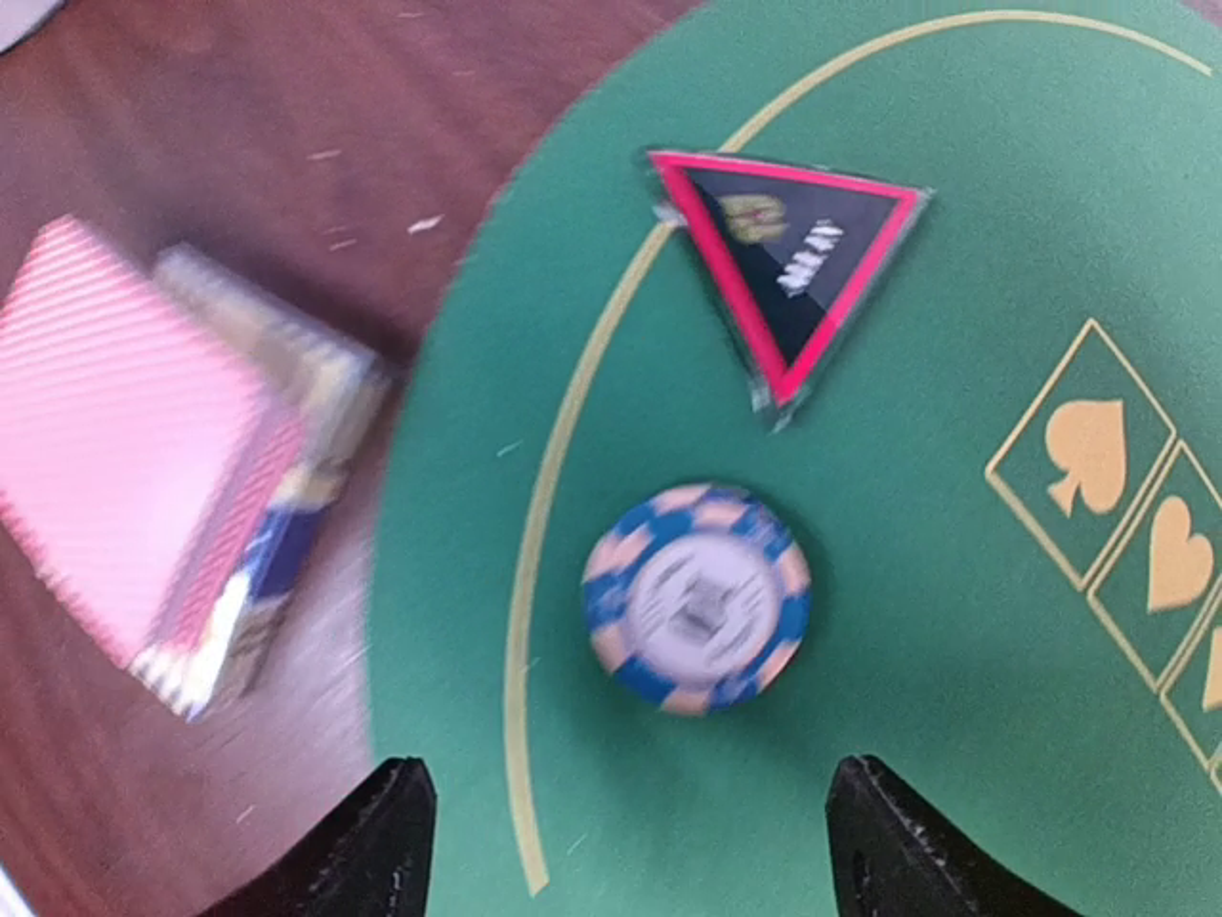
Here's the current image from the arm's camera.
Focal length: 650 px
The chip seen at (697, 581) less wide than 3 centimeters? No.
